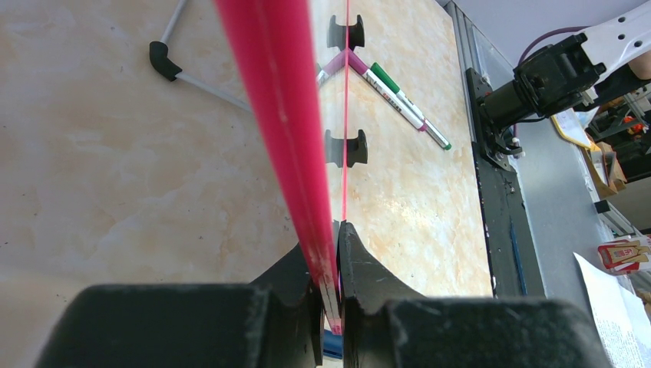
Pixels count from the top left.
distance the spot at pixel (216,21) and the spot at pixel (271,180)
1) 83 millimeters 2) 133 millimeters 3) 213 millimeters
2) 133 millimeters
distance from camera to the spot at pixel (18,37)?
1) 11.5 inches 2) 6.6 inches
2) 6.6 inches
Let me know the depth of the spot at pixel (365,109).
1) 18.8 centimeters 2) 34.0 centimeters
2) 34.0 centimeters
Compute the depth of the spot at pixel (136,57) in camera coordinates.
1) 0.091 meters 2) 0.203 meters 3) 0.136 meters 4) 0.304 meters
2) 0.203 meters
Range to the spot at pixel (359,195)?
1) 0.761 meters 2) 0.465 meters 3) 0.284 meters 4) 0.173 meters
3) 0.284 meters
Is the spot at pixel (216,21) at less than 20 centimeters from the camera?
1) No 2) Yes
1) No
